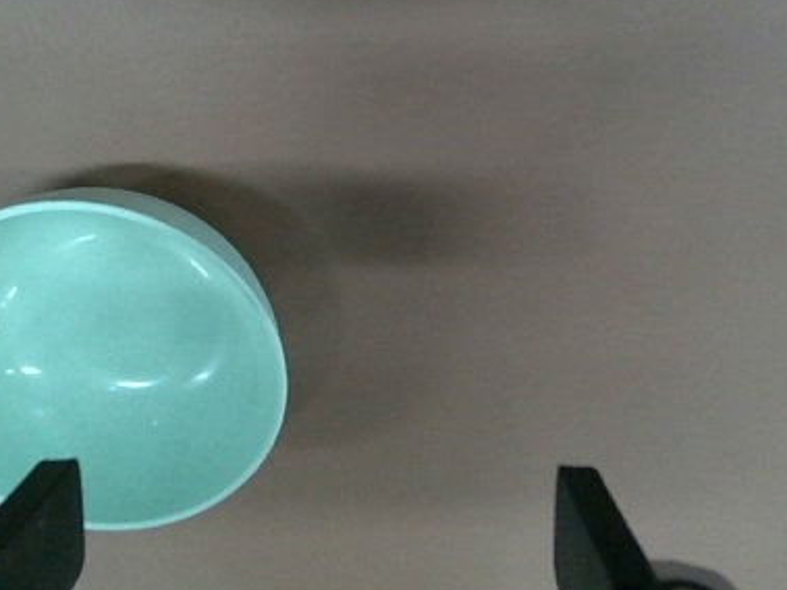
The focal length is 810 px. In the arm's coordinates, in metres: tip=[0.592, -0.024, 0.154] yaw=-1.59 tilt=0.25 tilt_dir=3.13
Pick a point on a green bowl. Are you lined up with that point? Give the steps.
Green bowl: pixel (86, 362)
Going straight down, the gripper lands at: (344, 205)
Error right in the picture ≈ -0.107 m
Error up in the picture ≈ -0.064 m
Picture right, in the arm's axes = (cos(yaw), sin(yaw)) = (cos(-1.59), sin(-1.59)) = (-0.019, -1.000)
Picture up, in the arm's axes = (-sin(yaw), cos(yaw)) = (1.000, -0.019)
Move = error right · picture right + error up · picture up = -0.107 · (-0.019, -1.000) + (-0.064) · (1.000, -0.019) = (-0.062, 0.108) m
Goal = tip + move = (0.592, -0.024) + (-0.062, 0.108) = (0.530, 0.084) m
Distance to move = √((-0.062)² + 0.108²) = 0.125 m
Lined up (within 0.02 m)? 0.125 ≥ 0.02, so no
